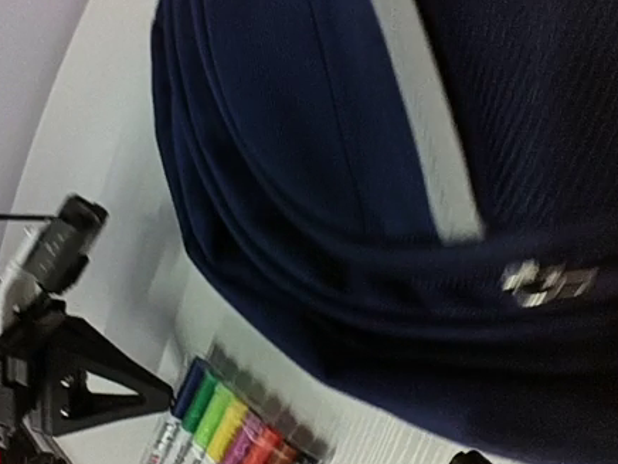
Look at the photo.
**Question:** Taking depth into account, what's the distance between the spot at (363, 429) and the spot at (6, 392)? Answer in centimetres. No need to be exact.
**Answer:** roughly 19 centimetres

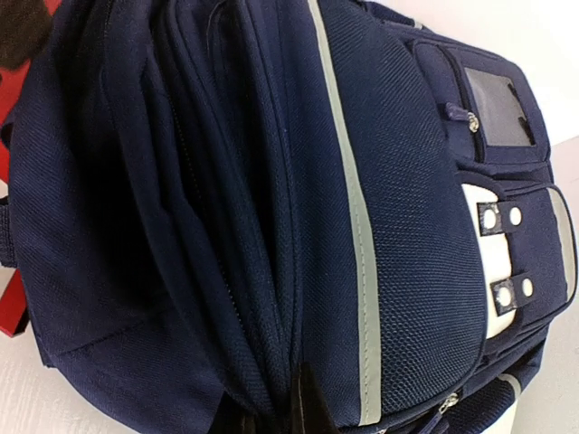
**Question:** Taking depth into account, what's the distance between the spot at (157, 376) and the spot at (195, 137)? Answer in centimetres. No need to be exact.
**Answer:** roughly 8 centimetres

